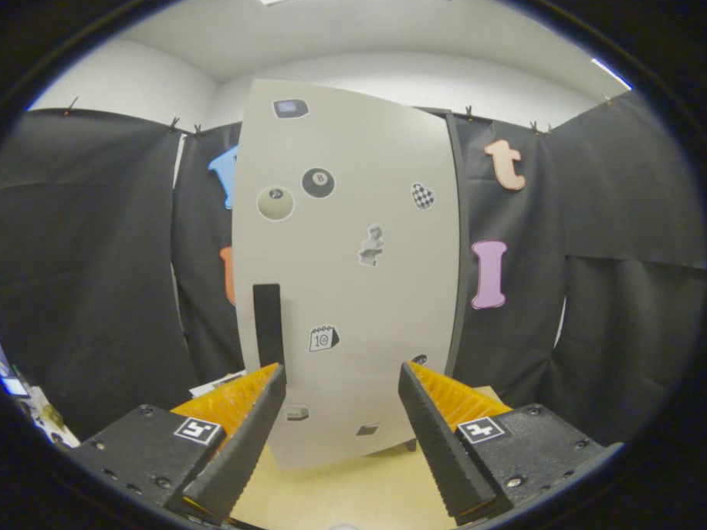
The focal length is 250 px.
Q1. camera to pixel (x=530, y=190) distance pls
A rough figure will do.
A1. 90 cm.

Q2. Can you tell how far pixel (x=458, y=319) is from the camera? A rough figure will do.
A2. 43 cm.

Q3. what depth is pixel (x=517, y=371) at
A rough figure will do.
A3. 95 cm.

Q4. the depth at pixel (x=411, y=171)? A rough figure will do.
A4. 36 cm.

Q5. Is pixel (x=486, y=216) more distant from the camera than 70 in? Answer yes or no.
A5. No.

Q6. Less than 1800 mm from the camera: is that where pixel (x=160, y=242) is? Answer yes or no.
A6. Yes.

